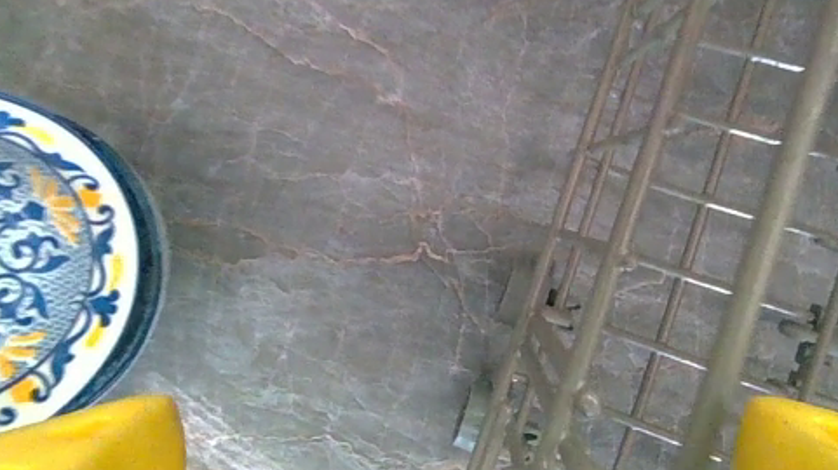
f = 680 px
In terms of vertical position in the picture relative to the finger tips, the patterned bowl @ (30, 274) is further up.
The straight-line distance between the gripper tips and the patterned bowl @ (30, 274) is 23.4 centimetres.
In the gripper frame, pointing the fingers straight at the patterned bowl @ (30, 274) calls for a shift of 16.5 centimetres left and 7.6 centimetres down.
